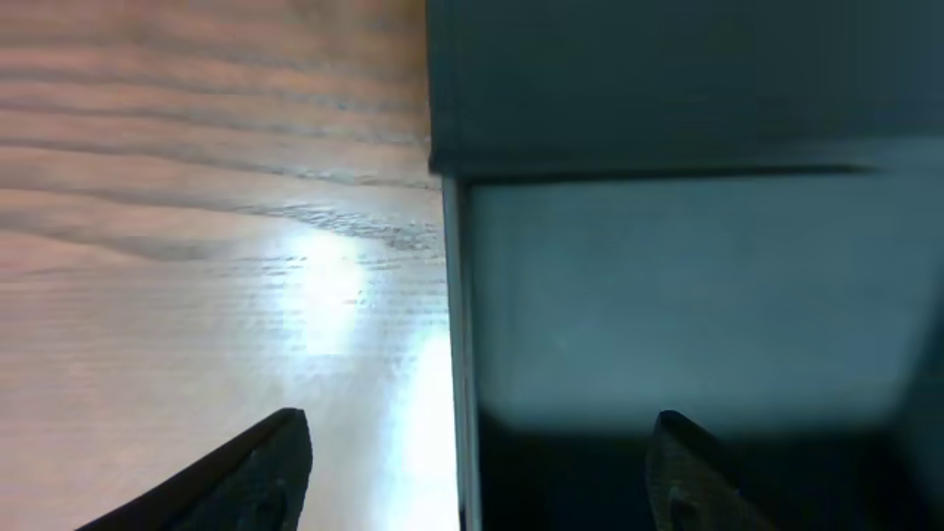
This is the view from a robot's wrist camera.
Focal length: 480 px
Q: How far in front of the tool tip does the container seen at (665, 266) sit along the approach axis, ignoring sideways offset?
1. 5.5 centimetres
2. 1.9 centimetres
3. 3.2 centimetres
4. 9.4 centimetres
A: 4
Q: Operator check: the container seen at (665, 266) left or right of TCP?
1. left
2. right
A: 2
